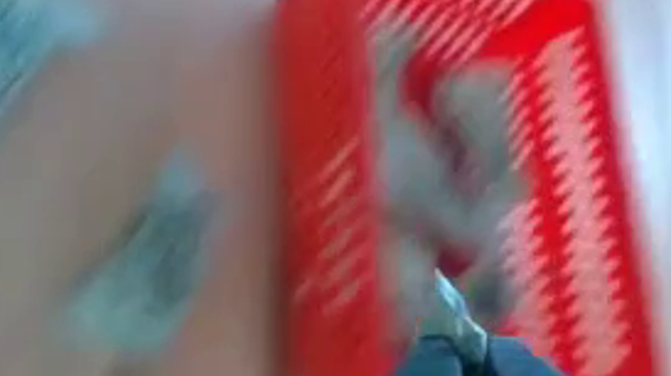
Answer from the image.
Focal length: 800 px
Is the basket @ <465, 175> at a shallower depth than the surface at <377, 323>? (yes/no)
no
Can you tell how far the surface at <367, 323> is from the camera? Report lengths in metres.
Roughly 0.177 metres.
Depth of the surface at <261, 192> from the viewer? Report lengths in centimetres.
It's roughly 23.4 centimetres from the lens.
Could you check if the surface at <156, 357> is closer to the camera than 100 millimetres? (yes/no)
no
